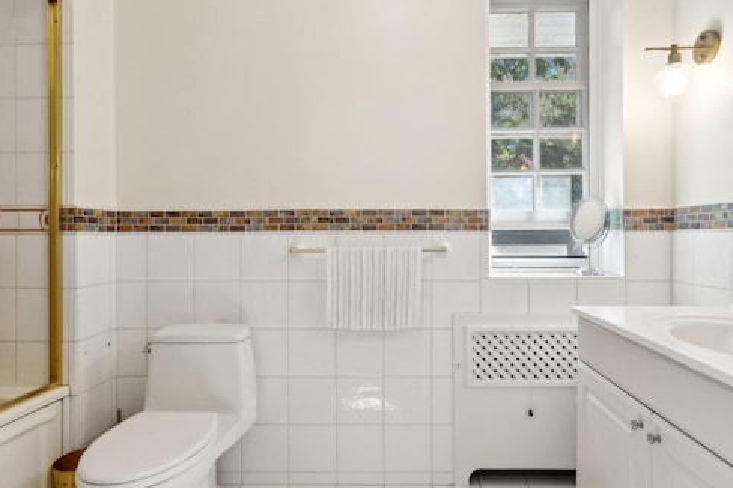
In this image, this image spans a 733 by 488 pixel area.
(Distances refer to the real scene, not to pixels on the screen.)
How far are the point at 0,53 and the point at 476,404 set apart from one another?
230 centimetres

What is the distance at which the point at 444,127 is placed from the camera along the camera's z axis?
1.97 metres

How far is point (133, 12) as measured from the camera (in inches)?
81.6

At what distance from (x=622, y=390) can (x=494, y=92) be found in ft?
4.93

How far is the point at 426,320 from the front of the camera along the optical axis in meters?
1.98

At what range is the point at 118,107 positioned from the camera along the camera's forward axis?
6.85ft

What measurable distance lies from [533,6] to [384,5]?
0.77 metres

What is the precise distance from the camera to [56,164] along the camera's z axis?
188 centimetres

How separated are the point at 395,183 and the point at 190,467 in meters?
1.25

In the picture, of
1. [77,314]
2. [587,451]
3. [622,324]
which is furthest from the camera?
[77,314]

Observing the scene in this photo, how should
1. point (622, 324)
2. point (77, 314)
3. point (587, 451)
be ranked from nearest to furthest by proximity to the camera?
point (622, 324) → point (587, 451) → point (77, 314)

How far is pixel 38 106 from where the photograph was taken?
1.88 metres

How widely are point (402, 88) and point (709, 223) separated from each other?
51.0 inches

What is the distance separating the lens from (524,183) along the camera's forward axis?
2222 millimetres

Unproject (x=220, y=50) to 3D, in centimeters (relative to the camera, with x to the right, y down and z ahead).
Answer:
(-61, -82, 204)

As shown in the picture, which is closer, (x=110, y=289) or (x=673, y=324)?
(x=673, y=324)

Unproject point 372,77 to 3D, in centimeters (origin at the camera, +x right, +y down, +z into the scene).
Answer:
(3, -70, 199)

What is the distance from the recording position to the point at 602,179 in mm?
2124

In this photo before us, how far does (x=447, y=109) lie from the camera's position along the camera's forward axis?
1.96 meters

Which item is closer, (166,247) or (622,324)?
(622,324)

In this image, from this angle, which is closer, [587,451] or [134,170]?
[587,451]

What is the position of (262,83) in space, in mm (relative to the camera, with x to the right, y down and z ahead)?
(-432, -677, 2029)

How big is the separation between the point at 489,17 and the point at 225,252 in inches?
65.1
